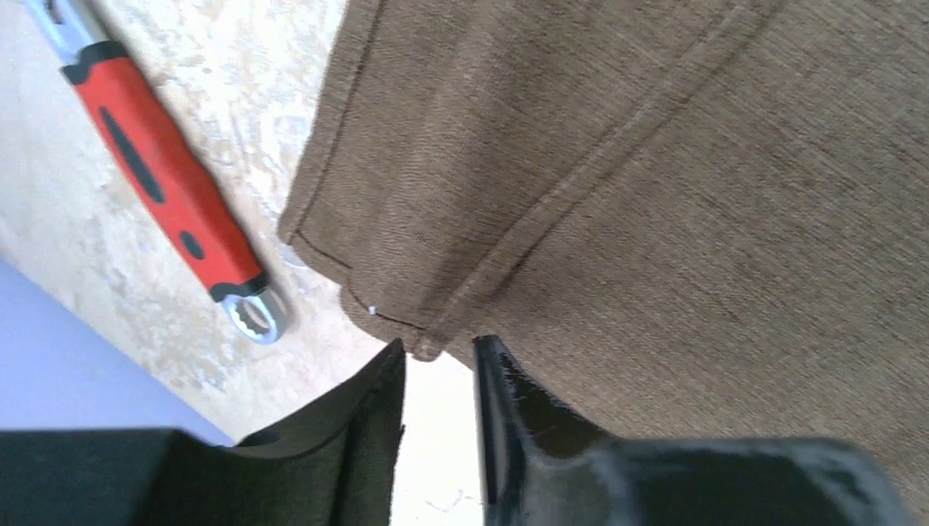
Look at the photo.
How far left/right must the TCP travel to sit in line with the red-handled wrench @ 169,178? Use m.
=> 0.112 m to the left
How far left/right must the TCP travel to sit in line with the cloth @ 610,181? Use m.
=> 0.045 m to the right
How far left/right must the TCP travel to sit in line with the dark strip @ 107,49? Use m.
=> 0.126 m to the left
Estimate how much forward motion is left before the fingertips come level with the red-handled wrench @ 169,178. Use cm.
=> around 6.9 cm
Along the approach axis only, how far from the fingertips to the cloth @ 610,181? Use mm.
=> around 22 mm
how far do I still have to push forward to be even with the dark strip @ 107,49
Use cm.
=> around 9.3 cm
